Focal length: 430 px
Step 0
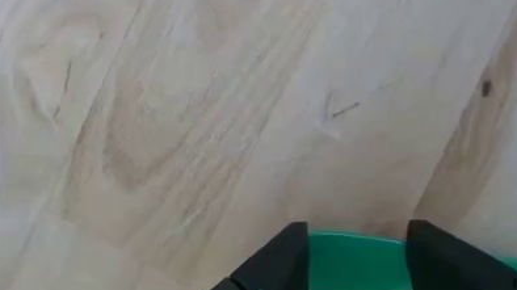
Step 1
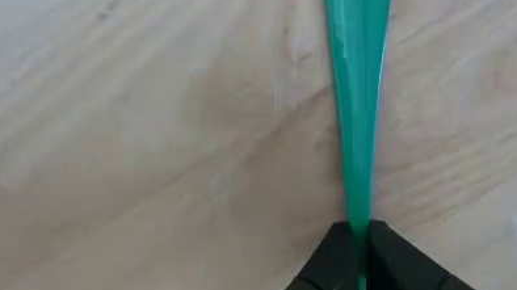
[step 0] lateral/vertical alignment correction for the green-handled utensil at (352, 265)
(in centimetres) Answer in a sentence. Depth aside, aligning with the green-handled utensil at (352, 265) needs a move of 0.1 cm to the left and 0.2 cm down.
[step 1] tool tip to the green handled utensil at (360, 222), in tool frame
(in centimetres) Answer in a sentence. The move that takes the tool tip to the green handled utensil at (360, 222), in its own frame, is 0.0 cm to the right, 0.8 cm up and 0.7 cm back.
